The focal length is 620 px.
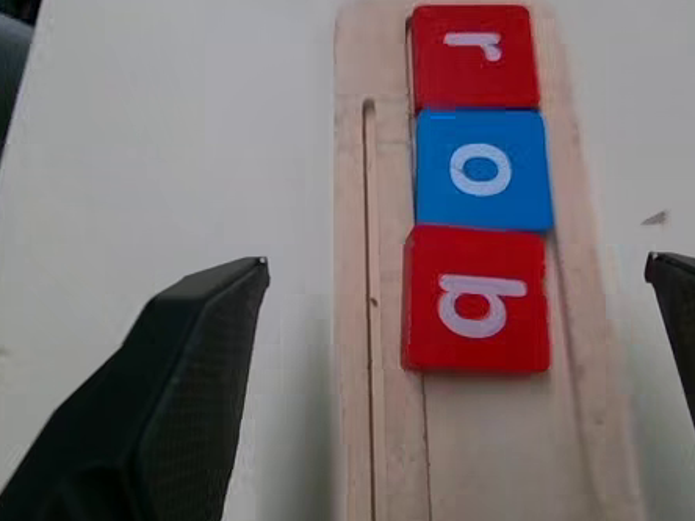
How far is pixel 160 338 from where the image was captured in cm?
7.2

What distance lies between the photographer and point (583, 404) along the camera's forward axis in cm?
12.6

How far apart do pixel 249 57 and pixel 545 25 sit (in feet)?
0.281

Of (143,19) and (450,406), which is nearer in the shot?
(450,406)

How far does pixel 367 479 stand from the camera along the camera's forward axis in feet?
0.412

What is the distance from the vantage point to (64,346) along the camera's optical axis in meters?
0.156

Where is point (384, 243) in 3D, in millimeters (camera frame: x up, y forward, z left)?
(4, 141, -9)

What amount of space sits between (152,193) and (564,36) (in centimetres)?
12.2

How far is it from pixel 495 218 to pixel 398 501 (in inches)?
2.42

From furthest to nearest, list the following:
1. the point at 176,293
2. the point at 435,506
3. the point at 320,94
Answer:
1. the point at 320,94
2. the point at 435,506
3. the point at 176,293

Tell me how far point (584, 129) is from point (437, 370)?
0.078 meters

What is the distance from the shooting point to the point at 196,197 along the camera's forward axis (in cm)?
16.3

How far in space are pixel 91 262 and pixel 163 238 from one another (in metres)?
0.019

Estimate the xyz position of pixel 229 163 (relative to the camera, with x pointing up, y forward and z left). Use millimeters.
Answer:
(26, 165, 31)

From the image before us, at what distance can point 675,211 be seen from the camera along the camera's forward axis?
14.7 centimetres

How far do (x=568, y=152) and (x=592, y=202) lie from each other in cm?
1.4

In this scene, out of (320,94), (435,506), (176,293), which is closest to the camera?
(176,293)

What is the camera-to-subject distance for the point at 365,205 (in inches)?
5.76

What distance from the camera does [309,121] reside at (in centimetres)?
16.6

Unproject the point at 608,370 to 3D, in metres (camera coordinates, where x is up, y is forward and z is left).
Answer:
(-0.024, 0.130, -0.056)

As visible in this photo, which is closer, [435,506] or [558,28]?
[435,506]

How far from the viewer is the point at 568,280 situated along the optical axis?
136 mm
